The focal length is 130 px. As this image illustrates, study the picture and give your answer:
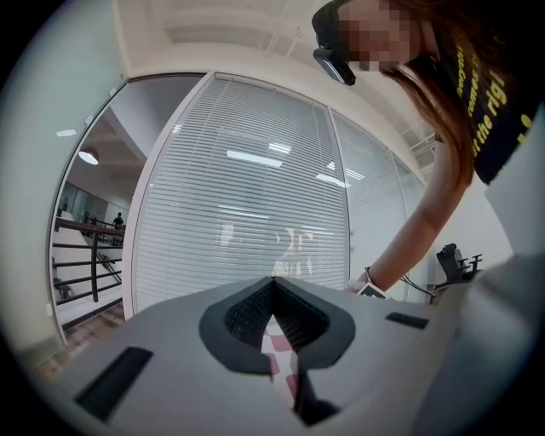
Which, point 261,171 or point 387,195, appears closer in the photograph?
point 261,171

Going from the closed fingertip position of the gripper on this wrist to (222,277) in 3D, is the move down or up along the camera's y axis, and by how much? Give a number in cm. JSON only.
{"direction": "down", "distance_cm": 19.7}

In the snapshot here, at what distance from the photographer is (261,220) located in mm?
577

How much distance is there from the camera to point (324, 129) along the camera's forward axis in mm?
874

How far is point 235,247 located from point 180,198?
31.8 centimetres

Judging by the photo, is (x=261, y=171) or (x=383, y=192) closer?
(x=261, y=171)

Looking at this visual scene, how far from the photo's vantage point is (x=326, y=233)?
0.660m

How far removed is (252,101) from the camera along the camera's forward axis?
71.9cm

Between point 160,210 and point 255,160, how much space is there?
19.71 inches

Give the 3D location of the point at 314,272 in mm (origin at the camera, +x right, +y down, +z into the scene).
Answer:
(209, 285, 597)

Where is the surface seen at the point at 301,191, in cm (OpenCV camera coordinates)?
(15.5, -13.5, 67.3)

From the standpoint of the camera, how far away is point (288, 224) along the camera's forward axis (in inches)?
24.07

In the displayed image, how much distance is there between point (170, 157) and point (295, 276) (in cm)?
82.0

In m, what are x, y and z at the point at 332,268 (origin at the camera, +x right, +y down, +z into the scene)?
(0.320, 0.283, 0.627)

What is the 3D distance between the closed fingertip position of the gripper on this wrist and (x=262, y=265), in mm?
463

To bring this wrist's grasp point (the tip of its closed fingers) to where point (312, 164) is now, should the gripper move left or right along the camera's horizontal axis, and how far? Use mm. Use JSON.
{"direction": "right", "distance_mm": 231}

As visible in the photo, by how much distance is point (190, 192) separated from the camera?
0.497 meters

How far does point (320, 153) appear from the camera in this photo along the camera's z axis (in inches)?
30.80

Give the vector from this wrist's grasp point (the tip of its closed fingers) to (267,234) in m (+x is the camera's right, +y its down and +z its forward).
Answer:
(-0.031, 0.030, 0.463)

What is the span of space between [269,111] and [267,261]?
948 millimetres

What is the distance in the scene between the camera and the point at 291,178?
0.672 meters

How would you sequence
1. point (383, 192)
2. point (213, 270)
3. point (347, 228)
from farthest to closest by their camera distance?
point (383, 192)
point (347, 228)
point (213, 270)

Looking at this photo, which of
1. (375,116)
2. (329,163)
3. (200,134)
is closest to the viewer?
(200,134)

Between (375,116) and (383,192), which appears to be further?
(375,116)

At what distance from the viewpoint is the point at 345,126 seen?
3.251 ft

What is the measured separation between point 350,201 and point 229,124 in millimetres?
874

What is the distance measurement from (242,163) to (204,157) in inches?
7.32
